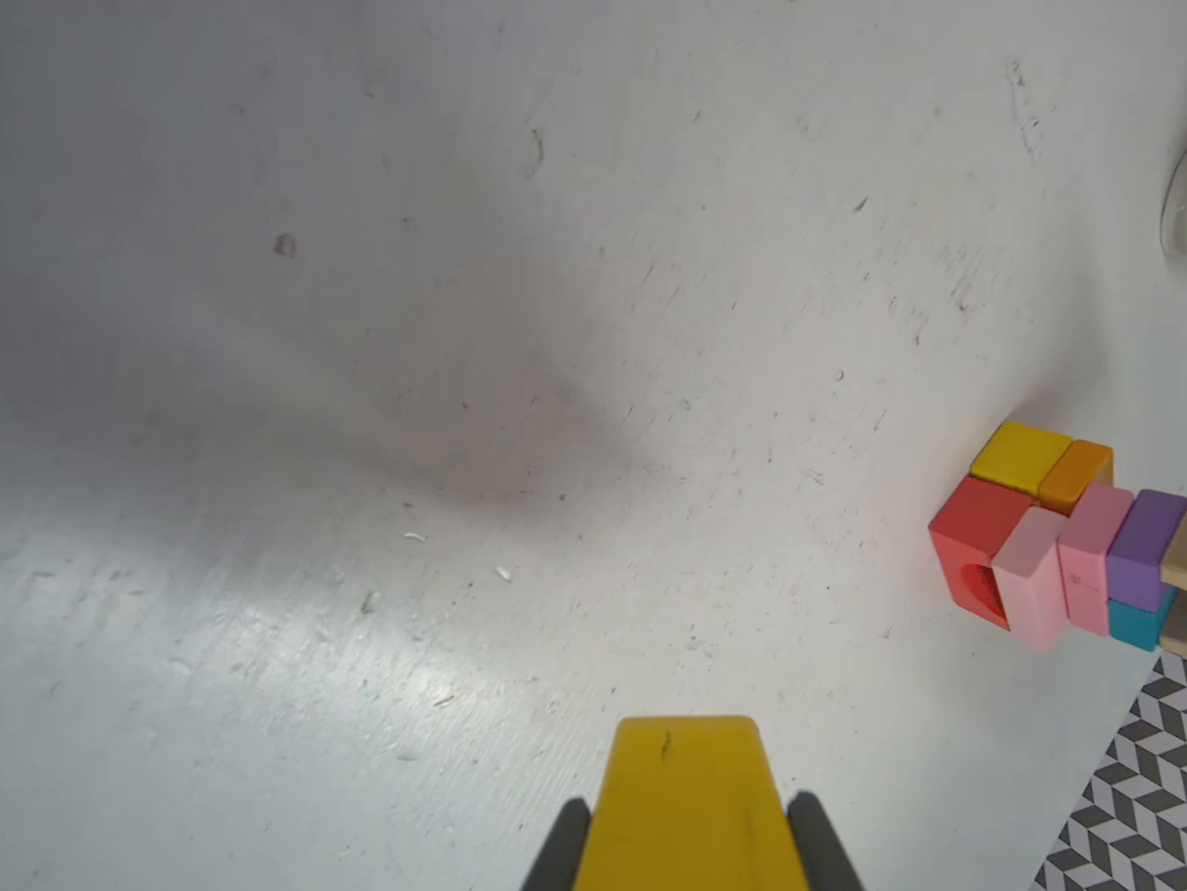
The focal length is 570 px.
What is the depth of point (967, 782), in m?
0.37
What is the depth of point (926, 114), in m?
0.17
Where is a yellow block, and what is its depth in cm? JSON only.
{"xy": [688, 885], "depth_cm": 6.6}
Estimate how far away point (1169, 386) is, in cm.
36.5
